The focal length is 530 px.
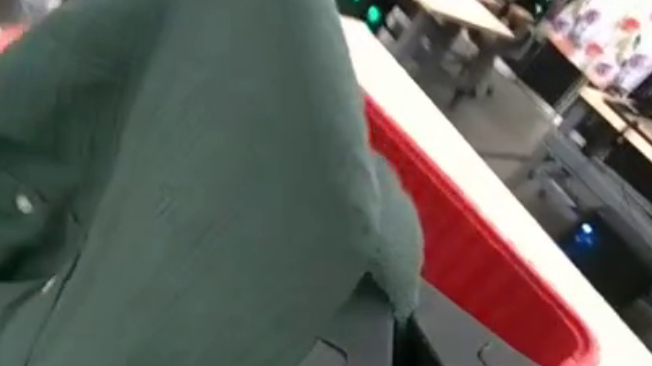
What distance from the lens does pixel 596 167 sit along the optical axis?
3117 mm

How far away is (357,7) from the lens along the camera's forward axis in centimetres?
342.0

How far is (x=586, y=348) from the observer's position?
558 millimetres

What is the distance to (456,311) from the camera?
0.09 metres

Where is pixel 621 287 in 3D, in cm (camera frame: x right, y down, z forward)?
(151.9, 53.7, 265.9)

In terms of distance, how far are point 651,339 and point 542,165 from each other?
4.124 ft

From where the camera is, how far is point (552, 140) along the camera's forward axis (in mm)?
3376

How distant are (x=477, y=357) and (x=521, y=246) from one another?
110.3 centimetres

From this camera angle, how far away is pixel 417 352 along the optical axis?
0.253 feet

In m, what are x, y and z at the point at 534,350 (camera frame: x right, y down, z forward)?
(0.246, 0.199, 0.611)

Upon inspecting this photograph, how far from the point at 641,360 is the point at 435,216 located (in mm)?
641

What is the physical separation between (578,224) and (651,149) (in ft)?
1.80

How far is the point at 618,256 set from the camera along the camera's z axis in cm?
266.0

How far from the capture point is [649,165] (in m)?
2.92

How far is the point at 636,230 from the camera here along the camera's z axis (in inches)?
106.76

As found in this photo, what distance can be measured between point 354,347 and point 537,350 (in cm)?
61.4

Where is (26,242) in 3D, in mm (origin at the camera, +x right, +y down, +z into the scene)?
(-78, 16, 138)
